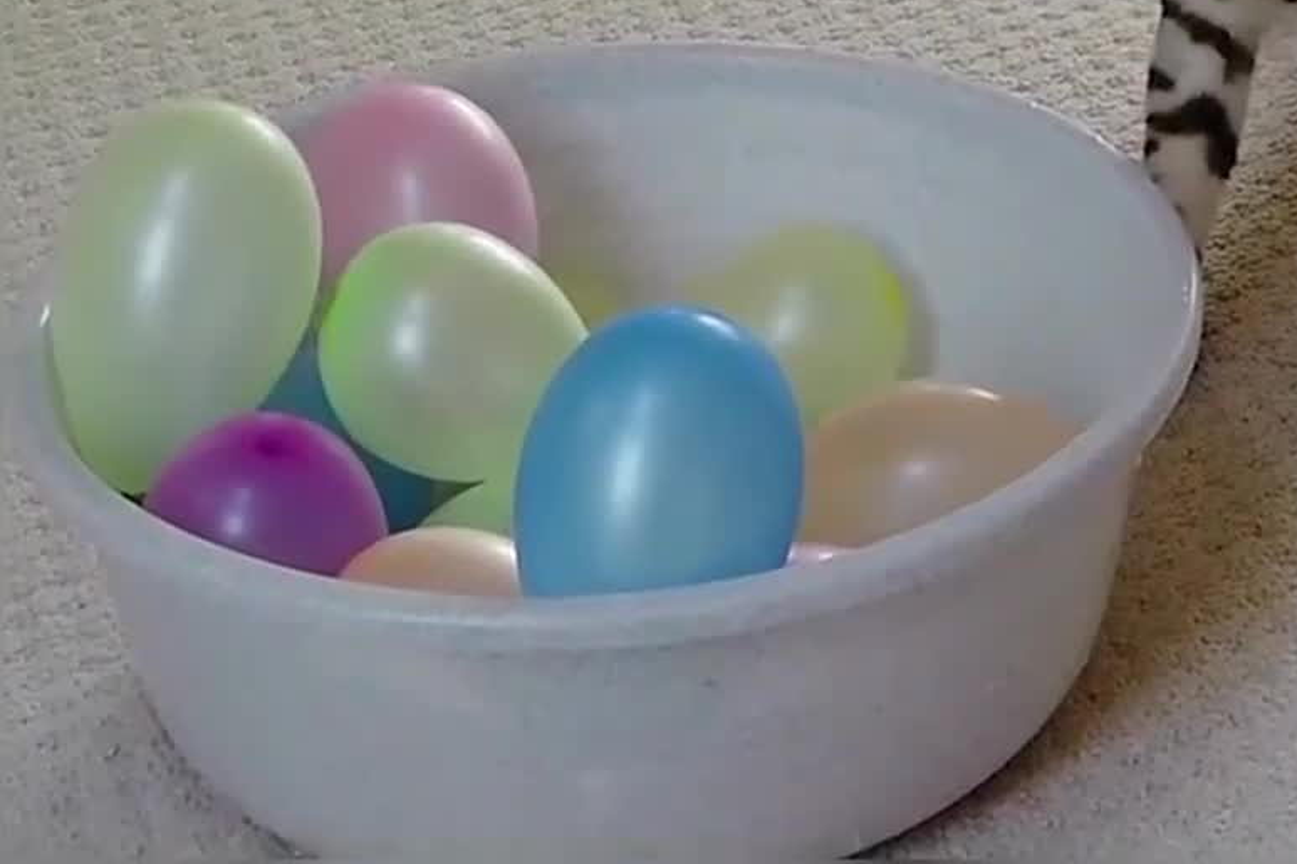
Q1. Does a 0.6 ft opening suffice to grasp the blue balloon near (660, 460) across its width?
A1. Yes

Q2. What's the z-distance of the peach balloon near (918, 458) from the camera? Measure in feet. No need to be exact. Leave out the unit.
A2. 5

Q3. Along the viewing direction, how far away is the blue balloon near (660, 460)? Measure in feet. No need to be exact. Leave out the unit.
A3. 5

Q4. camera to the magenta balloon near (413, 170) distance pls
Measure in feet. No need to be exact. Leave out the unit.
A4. 5

